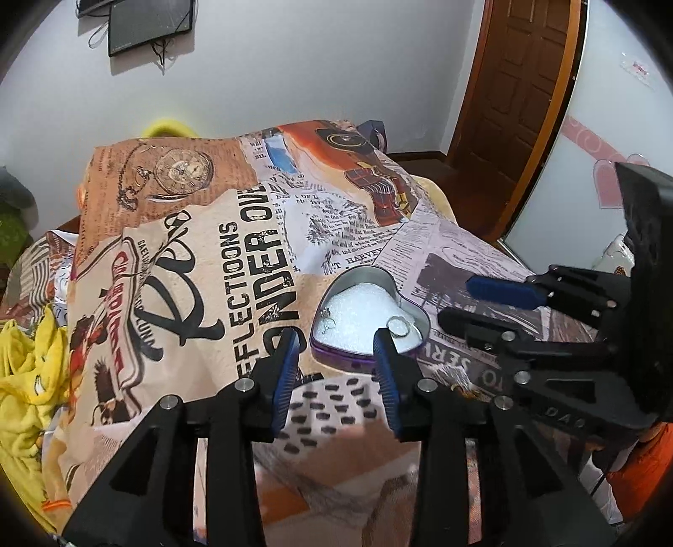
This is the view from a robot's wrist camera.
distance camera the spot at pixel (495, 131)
~143.0 cm
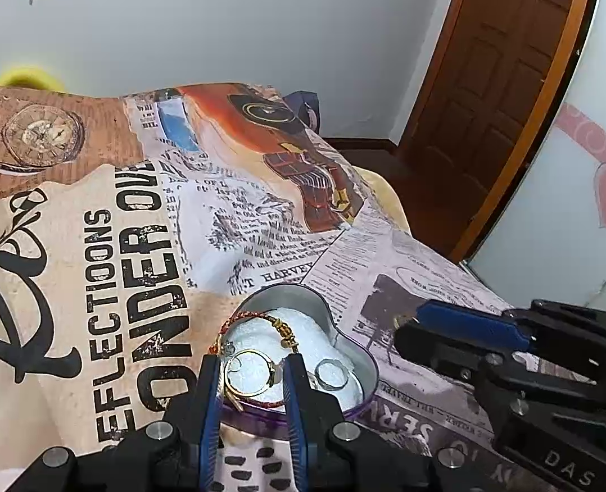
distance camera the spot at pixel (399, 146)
~217.7 cm
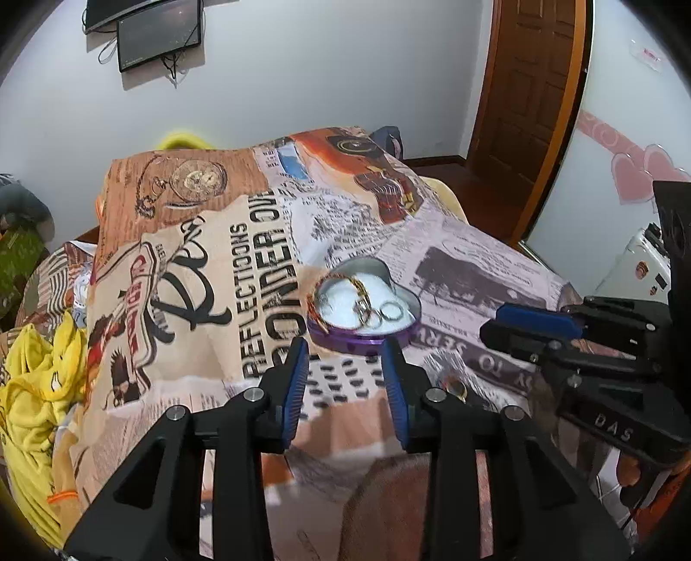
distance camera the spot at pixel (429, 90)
~142.1 cm
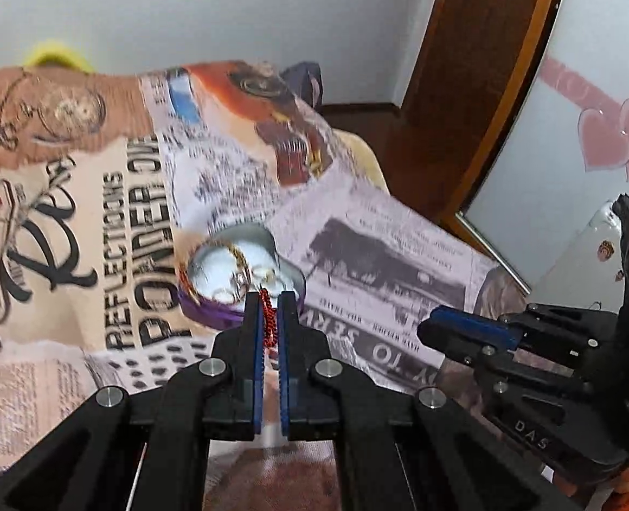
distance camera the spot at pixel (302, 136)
~52.3 cm
